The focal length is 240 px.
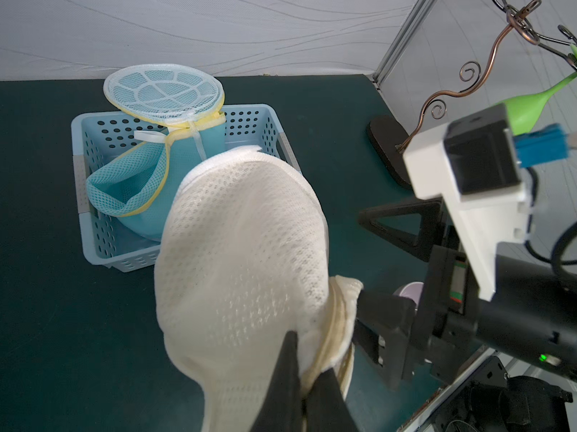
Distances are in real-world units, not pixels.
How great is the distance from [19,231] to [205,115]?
0.287m

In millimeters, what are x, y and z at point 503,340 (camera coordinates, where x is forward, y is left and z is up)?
(136, -126, -68)

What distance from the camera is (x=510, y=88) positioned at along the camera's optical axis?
19.13 inches

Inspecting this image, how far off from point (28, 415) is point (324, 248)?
38.6cm

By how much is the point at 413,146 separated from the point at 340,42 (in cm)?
64.1

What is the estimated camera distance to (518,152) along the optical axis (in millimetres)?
96

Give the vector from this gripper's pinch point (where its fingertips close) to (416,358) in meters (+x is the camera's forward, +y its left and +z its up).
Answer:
(0.048, -0.071, -0.033)

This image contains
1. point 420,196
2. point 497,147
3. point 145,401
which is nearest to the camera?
point 497,147

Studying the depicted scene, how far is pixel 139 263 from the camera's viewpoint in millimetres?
343

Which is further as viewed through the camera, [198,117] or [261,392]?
[198,117]

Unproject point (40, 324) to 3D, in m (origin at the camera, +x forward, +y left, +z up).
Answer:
(0.317, 0.299, -0.123)

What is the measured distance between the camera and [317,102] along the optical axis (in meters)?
0.619

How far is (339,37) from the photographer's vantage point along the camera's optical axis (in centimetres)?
60.8

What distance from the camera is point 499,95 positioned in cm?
50.4

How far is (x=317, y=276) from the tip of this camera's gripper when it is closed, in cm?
2.8

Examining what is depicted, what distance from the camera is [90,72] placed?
0.480 meters

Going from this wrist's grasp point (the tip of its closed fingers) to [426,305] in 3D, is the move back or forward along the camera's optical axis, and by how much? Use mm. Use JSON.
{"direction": "forward", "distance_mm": 51}

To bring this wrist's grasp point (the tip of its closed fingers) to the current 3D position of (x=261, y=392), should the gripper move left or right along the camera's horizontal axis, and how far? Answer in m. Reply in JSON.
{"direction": "left", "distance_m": 0.018}

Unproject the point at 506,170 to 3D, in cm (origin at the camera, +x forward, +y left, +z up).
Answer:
(9.4, -9.0, 1.8)

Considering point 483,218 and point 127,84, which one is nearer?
point 483,218

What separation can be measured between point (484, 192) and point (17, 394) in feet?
1.530

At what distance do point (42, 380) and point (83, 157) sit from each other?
0.812ft

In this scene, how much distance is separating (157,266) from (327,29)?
646 millimetres

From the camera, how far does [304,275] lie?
0.372 ft

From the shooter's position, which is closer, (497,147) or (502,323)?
(497,147)

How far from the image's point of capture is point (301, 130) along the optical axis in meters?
0.563

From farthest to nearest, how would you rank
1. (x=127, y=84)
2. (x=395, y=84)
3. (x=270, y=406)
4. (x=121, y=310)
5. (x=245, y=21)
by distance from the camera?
(x=395, y=84)
(x=245, y=21)
(x=127, y=84)
(x=121, y=310)
(x=270, y=406)
